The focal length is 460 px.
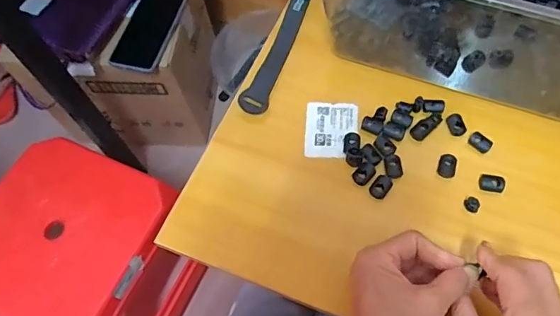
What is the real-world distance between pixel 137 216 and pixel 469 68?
1.546 ft

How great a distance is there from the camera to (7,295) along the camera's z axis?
63.9 centimetres

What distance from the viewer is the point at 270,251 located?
1.283ft

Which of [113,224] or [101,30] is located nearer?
[113,224]

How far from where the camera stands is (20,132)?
1.213m

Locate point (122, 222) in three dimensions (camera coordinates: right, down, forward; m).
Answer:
(-0.214, 0.087, 0.663)

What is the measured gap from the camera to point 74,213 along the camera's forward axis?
26.59 inches

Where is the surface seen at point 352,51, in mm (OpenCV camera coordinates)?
(72, -105, 446)

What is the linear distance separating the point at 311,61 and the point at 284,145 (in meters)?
0.104

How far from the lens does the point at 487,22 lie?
454mm

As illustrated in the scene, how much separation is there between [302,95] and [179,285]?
47.0 centimetres

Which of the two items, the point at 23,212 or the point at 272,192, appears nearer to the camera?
the point at 272,192

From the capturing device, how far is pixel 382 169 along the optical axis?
0.410 m

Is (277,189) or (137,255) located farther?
(137,255)

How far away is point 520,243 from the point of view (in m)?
0.379

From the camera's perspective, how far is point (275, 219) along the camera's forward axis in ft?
1.303

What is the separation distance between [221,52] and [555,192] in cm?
80.3

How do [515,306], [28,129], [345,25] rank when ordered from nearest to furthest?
1. [515,306]
2. [345,25]
3. [28,129]

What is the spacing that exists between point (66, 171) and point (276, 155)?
1.313 ft

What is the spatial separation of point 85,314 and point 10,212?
7.09 inches

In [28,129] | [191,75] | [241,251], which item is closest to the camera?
[241,251]

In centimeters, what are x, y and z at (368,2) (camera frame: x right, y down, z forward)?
(9.3, -16.3, 47.3)

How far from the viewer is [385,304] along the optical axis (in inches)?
11.84
